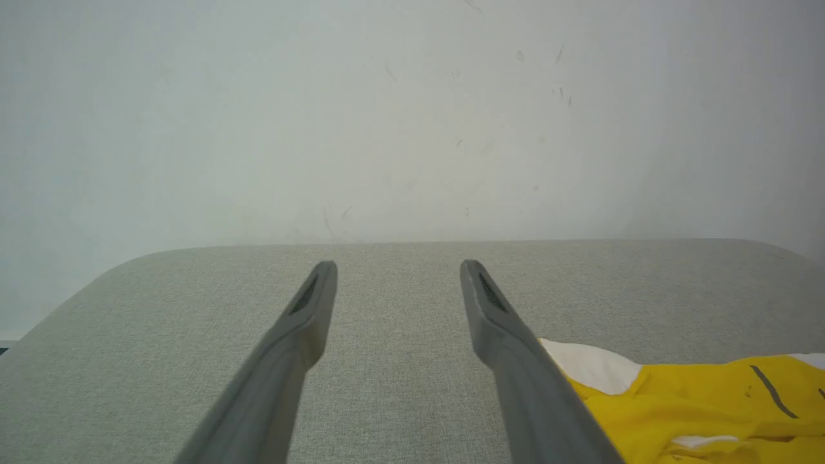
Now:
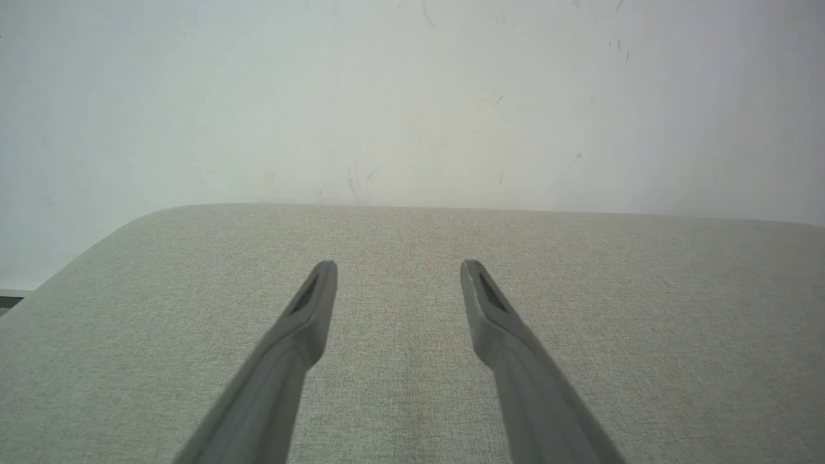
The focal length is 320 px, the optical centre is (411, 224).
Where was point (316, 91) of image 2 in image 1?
[291, 139]
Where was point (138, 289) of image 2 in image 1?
[122, 338]
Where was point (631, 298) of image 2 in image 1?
[577, 321]
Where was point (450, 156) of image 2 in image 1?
[419, 194]
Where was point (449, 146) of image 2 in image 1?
[418, 184]
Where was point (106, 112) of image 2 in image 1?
[85, 162]
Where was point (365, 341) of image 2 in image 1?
[339, 376]
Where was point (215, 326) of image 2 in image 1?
[199, 370]
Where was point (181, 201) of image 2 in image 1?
[158, 245]
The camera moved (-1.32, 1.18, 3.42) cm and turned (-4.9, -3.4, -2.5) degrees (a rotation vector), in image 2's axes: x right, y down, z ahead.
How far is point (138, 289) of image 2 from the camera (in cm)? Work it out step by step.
Match in image 1: (122, 338)
Lens distortion: too large to triangulate
Depth by eye: about 27.4 cm
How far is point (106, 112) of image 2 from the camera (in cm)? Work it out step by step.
Match in image 1: (85, 162)
Lens distortion: too large to triangulate
Depth by eye: about 50.8 cm
